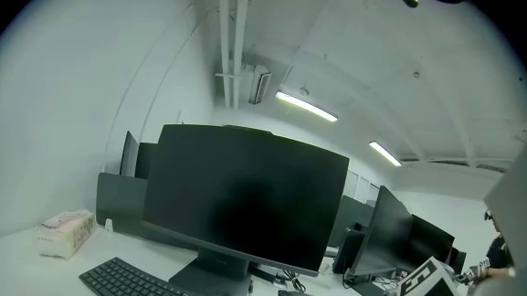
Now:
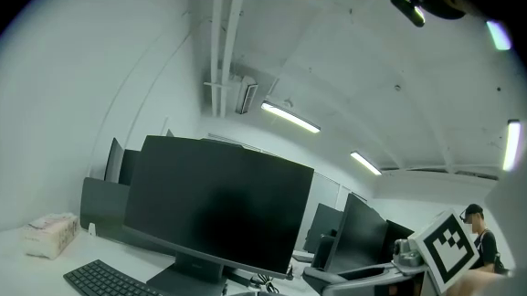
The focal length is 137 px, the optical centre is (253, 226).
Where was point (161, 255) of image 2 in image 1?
[183, 250]
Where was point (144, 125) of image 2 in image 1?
[158, 118]
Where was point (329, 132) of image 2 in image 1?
[347, 121]
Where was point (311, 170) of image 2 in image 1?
[344, 157]
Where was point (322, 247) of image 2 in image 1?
[349, 241]
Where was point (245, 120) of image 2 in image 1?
[259, 110]
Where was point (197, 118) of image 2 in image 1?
[210, 110]
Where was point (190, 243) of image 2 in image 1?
[215, 239]
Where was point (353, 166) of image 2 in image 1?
[372, 157]
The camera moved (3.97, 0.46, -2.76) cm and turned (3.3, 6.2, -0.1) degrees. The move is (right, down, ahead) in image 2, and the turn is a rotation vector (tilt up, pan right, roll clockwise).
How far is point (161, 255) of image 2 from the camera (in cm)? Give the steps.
Same point in image 1: (183, 250)
Lens distortion: too large to triangulate
Depth ≈ 50.8 cm
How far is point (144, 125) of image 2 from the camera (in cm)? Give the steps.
Same point in image 1: (158, 118)
Lens distortion: too large to triangulate
Depth ≈ 92.4 cm
